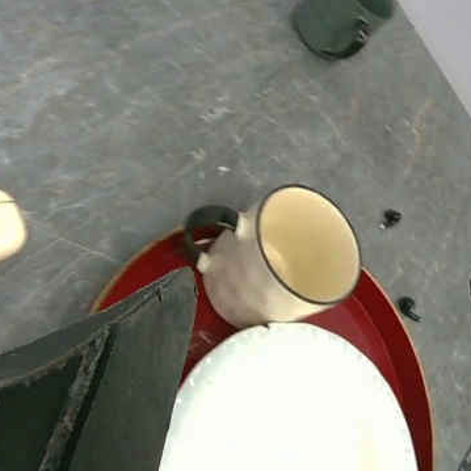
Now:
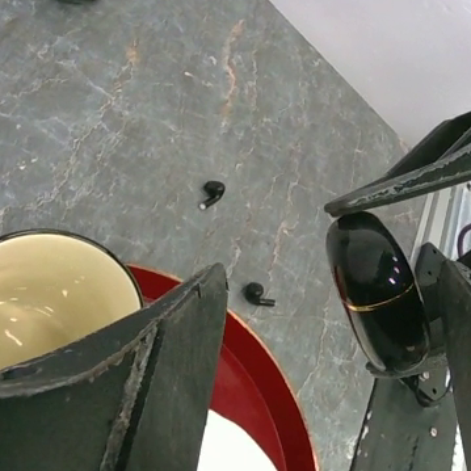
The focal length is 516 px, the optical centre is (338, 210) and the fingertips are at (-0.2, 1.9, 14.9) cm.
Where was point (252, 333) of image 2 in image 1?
[401, 322]
